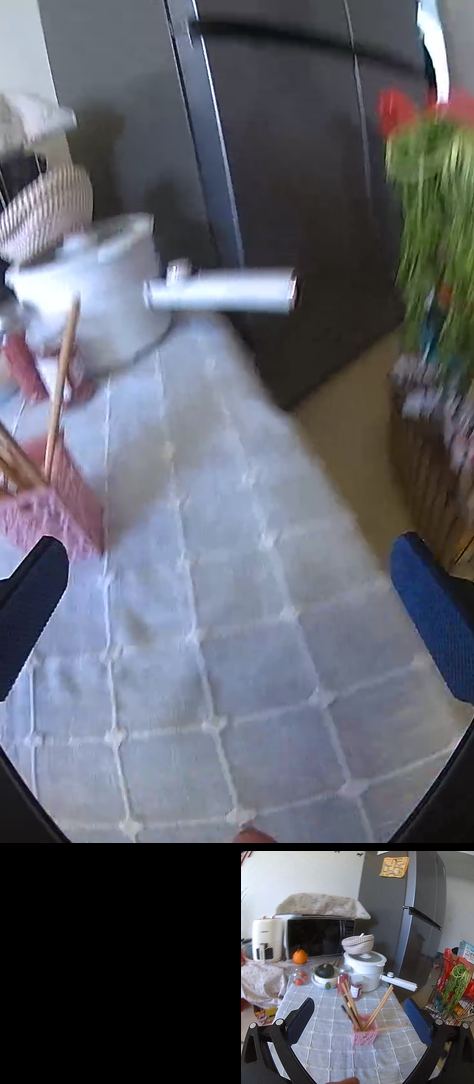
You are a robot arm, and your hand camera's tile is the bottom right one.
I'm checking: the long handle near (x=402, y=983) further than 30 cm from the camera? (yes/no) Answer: Yes
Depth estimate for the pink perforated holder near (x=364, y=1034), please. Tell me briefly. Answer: Looks like 28.0 cm.
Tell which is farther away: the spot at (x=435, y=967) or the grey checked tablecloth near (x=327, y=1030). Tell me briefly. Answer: The spot at (x=435, y=967) is further.
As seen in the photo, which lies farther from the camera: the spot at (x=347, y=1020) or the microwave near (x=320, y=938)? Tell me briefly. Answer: The microwave near (x=320, y=938).
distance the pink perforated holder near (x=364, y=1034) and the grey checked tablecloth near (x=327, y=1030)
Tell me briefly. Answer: It's about 16.3 cm.
